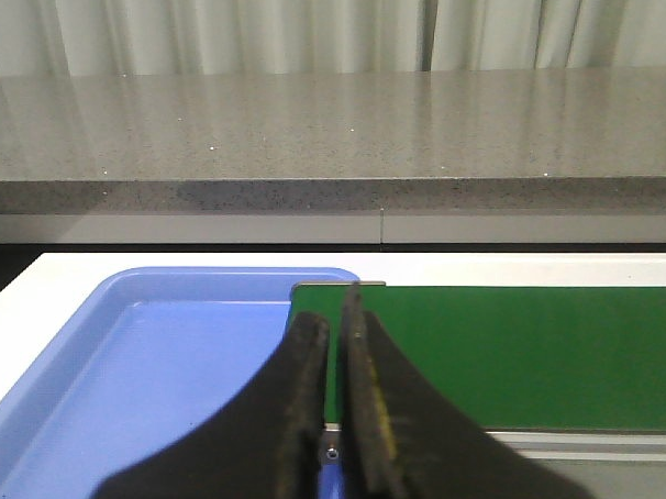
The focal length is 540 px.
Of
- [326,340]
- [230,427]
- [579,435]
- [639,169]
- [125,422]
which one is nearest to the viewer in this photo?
[230,427]

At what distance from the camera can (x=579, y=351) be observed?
368mm

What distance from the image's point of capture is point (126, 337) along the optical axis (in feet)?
1.659

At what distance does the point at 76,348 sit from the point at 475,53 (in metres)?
0.969

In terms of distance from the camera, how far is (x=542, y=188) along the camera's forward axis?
0.586 metres

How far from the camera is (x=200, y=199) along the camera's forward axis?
617mm

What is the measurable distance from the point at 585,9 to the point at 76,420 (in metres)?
1.102

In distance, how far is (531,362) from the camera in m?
0.361

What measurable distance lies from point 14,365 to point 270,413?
1.585ft

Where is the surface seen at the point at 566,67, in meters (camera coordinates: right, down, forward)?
(0.484, -0.377, 1.103)

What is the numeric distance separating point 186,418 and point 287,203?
27.2 cm

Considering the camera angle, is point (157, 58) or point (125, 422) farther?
point (157, 58)

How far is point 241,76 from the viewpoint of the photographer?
1.142 m

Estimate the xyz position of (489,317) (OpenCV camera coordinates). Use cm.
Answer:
(11.7, 5.0, 40.5)

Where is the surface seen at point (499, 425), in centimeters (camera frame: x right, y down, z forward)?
(9.6, 10.1, 31.7)

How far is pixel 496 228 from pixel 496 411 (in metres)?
0.325

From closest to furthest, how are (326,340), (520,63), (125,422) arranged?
(326,340), (125,422), (520,63)

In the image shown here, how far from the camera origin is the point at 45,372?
42.6cm

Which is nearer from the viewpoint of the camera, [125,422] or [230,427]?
[230,427]

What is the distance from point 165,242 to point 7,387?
24.0cm

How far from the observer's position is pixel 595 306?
410mm

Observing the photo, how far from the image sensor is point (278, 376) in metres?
0.089

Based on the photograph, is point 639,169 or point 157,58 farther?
point 157,58
